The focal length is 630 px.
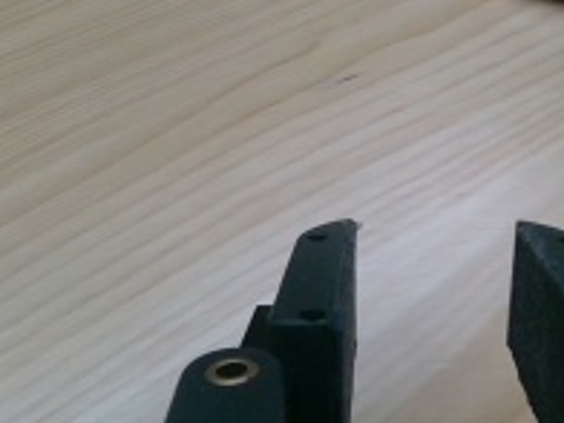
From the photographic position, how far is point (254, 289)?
0.560ft

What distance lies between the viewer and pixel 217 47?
0.755 ft

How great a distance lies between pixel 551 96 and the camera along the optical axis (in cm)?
21.1

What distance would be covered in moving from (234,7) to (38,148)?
90 millimetres

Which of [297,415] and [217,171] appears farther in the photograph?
[217,171]

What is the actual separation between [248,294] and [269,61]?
93 millimetres

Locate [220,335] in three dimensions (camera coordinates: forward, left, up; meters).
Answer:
(0.163, 0.015, -0.032)

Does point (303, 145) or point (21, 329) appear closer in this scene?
point (21, 329)

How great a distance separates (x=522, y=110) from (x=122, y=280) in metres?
0.14

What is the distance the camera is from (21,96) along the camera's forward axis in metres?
0.22

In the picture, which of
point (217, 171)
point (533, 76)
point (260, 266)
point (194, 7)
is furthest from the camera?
point (194, 7)

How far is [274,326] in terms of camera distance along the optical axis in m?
0.07

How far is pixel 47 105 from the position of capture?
0.21 metres

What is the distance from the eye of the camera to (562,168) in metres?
0.19

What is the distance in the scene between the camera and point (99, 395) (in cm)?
15.5

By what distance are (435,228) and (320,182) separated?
0.124 ft

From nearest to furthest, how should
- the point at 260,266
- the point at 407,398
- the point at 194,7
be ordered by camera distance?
the point at 407,398 → the point at 260,266 → the point at 194,7

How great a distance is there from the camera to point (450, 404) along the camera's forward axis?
148 mm

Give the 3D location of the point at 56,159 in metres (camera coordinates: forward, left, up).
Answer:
(0.201, 0.067, 0.015)

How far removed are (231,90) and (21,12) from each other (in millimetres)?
87

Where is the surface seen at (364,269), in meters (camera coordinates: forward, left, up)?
(0.172, -0.023, -0.016)

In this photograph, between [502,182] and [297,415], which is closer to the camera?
[297,415]
